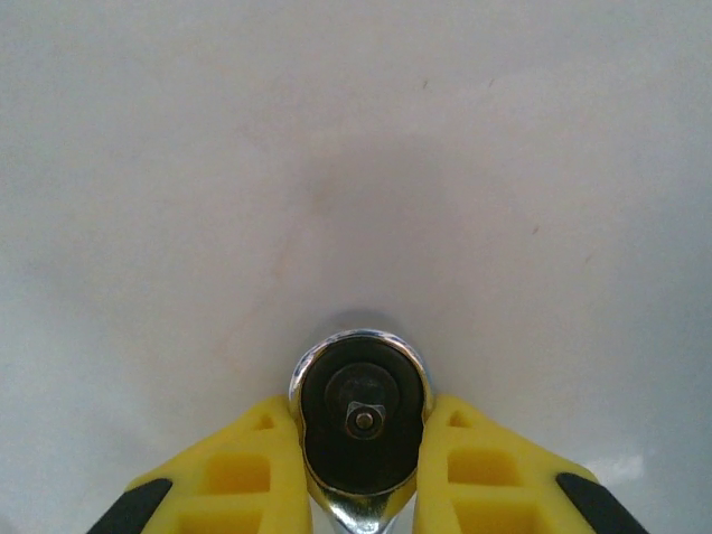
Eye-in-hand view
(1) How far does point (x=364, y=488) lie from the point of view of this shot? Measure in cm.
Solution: 7.3cm.
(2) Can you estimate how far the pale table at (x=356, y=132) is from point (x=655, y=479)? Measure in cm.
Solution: 9.8cm.
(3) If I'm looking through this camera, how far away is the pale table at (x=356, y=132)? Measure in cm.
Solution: 8.4cm.
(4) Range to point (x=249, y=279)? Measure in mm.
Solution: 90mm.
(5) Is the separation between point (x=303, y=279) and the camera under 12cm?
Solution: Yes.
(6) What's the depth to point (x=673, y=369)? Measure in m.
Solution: 0.091m.
